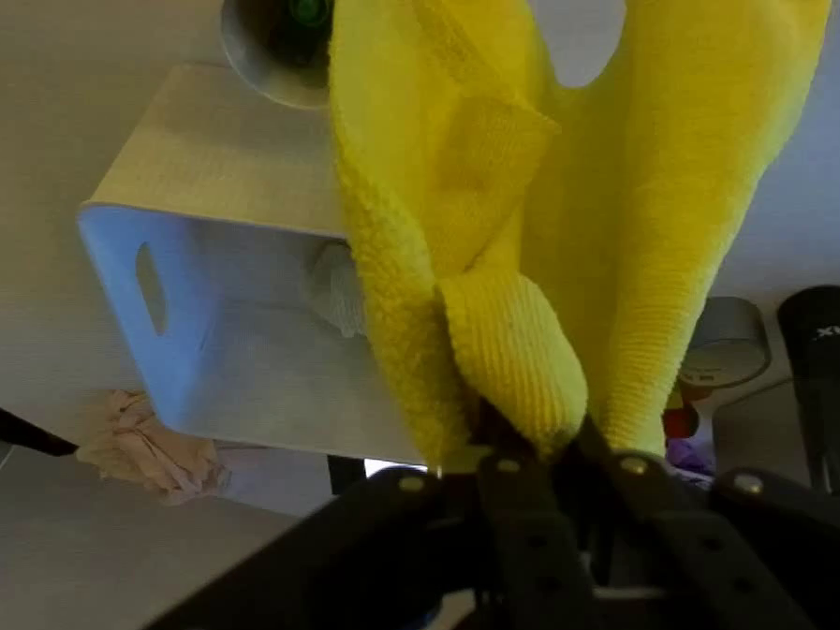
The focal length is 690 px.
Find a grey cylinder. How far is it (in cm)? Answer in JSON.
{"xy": [727, 341], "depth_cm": 64.3}
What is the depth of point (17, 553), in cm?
206.7
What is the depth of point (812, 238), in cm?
58.1
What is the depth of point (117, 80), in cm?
52.0
